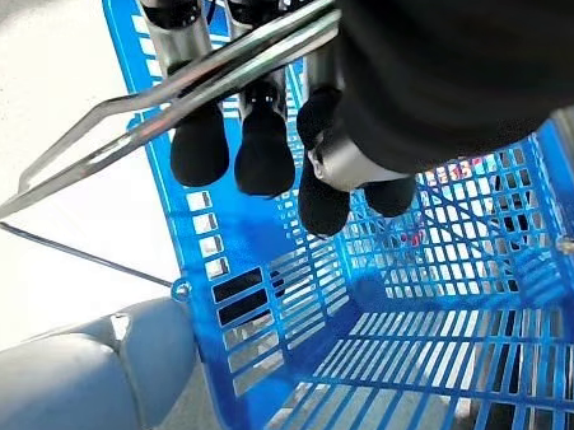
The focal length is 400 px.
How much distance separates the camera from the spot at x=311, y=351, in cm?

~34.5 cm

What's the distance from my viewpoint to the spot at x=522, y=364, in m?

~0.263 m

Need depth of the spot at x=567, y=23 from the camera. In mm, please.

~49 mm

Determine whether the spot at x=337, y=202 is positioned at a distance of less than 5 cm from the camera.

no

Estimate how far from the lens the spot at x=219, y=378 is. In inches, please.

~10.7 in

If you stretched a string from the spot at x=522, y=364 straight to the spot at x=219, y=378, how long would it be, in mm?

~193 mm

